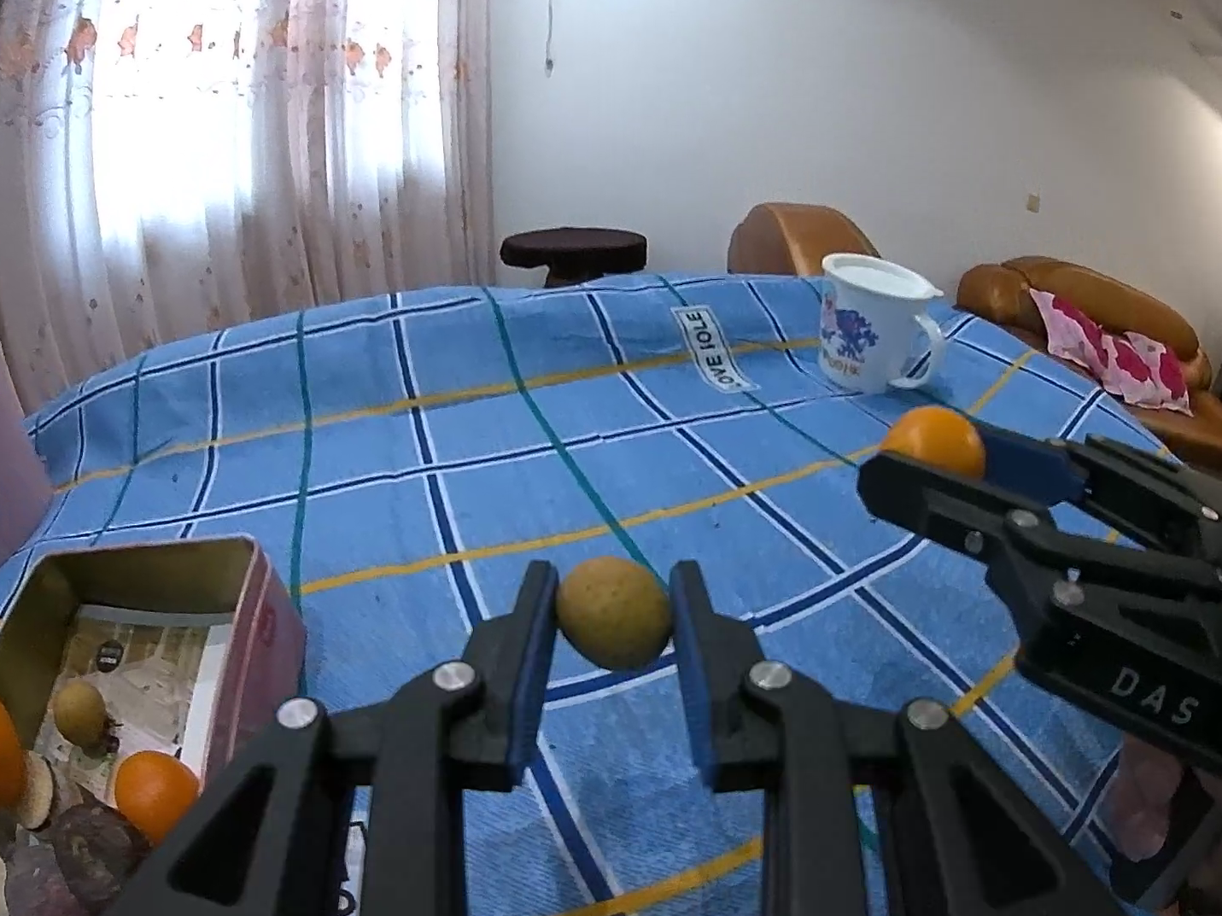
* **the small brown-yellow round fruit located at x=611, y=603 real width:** 2.3 centimetres
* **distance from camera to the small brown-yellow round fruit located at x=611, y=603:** 10.4 centimetres
